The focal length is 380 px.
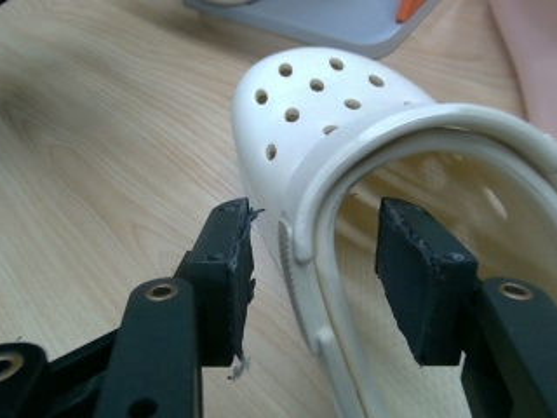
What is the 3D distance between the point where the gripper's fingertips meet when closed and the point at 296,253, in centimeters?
3.1

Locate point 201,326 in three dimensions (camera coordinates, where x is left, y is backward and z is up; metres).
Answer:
(0.015, -0.072, -0.022)

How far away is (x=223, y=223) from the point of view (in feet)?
0.288

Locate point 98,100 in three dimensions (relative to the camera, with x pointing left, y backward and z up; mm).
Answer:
(153, -324, 93)

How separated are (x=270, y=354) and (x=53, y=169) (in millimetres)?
224

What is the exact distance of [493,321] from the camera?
0.202ft

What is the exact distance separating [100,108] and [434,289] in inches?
12.52

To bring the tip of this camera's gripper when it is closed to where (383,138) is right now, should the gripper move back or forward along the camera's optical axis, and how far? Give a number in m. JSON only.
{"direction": "back", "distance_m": 0.027}

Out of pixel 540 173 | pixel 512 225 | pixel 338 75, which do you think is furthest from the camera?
pixel 338 75

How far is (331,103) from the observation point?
16.2 centimetres

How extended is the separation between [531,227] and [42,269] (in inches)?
10.27

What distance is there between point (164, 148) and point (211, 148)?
38 millimetres

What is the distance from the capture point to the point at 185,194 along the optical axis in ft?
0.797

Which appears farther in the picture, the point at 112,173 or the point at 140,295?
the point at 112,173

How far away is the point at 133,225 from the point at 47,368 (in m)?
0.193

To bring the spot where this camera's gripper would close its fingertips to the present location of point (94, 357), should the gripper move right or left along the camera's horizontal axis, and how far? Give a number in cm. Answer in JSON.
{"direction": "left", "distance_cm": 4.2}

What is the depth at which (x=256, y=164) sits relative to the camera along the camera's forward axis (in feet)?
0.504

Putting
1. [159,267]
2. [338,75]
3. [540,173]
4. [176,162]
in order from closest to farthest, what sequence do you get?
[540,173], [338,75], [159,267], [176,162]

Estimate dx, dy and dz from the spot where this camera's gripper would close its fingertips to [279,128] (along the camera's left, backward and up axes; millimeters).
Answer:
(10, -46, 40)

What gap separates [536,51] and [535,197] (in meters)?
0.158

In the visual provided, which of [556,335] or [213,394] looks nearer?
[556,335]

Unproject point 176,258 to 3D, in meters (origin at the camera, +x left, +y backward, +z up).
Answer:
(0.059, -0.219, -0.029)

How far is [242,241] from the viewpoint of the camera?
8.2cm

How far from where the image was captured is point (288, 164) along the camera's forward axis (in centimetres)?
13.7

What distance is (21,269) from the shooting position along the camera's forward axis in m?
0.245

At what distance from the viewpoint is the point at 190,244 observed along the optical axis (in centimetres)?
22.2

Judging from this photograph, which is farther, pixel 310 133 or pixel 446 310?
pixel 310 133
